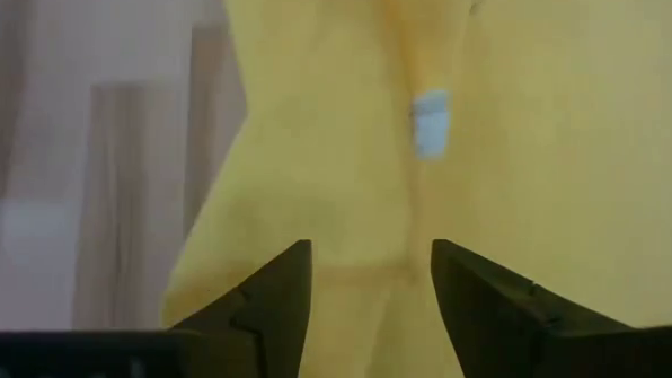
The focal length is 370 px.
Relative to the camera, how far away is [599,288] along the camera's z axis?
0.140m

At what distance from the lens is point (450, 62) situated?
154 millimetres

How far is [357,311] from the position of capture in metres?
0.138

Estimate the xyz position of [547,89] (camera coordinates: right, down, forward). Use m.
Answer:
(0.090, -0.042, 0.154)

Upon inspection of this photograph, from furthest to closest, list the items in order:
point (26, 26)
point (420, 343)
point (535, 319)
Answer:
point (26, 26)
point (420, 343)
point (535, 319)

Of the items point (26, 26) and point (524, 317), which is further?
point (26, 26)

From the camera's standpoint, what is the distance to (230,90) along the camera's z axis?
0.157 meters

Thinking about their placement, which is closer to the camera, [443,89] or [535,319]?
[535,319]

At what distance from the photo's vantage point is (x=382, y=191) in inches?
5.72

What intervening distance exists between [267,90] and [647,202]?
0.526ft

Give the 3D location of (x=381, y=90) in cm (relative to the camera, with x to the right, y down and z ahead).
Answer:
(1.9, -4.1, 15.3)

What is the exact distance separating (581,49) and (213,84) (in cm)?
16.0

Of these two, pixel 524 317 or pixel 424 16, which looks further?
pixel 424 16

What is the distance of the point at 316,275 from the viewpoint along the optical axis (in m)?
0.138

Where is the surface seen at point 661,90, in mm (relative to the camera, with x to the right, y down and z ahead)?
(138, -42, 153)

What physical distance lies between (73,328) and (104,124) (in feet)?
0.274

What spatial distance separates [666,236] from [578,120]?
0.056 meters

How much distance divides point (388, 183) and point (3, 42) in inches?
7.18

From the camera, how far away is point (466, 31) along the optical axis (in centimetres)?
15.9

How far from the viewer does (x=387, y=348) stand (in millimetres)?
137

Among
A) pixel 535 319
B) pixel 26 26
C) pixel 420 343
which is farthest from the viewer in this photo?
pixel 26 26

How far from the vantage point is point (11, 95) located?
0.522 ft
